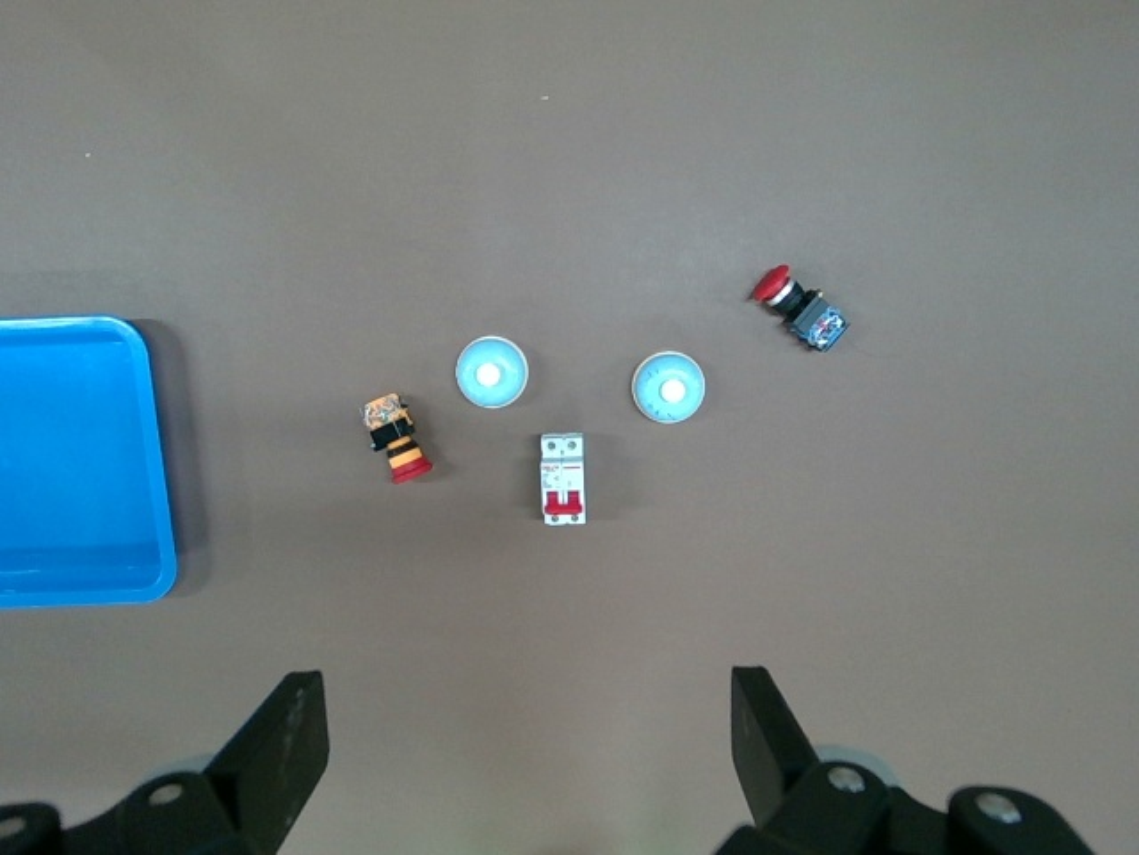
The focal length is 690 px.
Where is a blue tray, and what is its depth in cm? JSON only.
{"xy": [84, 506], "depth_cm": 64.7}
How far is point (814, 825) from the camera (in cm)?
9.4
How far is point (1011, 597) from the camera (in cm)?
64.7
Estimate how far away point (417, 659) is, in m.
0.669
